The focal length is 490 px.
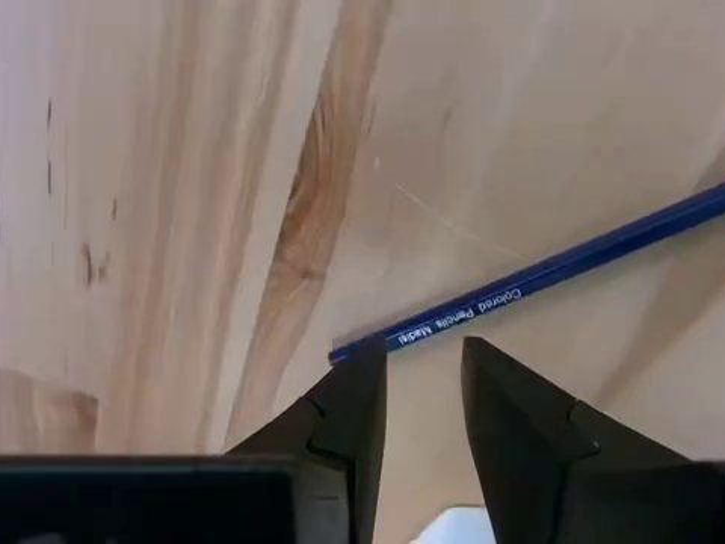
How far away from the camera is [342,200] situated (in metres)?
0.126

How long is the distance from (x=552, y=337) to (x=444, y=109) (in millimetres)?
70

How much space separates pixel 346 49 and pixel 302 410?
0.267ft

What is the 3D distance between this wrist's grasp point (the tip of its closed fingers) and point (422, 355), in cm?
3.4

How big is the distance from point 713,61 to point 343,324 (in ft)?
0.360

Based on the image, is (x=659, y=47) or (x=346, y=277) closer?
(x=659, y=47)

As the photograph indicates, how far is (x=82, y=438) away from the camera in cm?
17.1

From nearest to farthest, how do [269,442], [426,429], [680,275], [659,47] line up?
1. [269,442]
2. [659,47]
3. [680,275]
4. [426,429]

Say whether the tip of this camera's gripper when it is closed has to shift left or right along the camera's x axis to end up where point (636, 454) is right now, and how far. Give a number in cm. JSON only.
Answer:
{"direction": "right", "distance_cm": 1.7}

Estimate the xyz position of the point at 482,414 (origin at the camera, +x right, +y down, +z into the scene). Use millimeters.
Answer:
(22, 26, 87)

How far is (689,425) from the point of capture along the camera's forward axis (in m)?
0.142

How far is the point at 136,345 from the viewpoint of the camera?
15.2 centimetres

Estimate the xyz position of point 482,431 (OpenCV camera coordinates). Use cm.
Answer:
(2.2, 2.9, 8.7)

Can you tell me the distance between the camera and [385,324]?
140mm

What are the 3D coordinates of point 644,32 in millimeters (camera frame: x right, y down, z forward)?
(61, -52, 103)

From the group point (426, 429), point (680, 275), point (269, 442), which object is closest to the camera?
point (269, 442)

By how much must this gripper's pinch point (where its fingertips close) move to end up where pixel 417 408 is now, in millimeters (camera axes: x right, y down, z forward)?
(2, 22, 42)

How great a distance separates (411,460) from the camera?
6.27 inches

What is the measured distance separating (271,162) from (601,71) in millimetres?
80

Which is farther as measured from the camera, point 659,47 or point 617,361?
point 617,361

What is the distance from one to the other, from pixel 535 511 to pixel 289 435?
0.114ft

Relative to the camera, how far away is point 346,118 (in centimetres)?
11.8

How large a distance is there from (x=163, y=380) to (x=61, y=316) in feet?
0.116

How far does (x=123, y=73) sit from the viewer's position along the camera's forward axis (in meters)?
0.119

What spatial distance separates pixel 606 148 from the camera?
0.114 m

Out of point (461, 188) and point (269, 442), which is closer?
point (269, 442)

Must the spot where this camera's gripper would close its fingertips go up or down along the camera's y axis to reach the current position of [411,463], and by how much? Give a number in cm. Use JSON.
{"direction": "down", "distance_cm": 4.3}
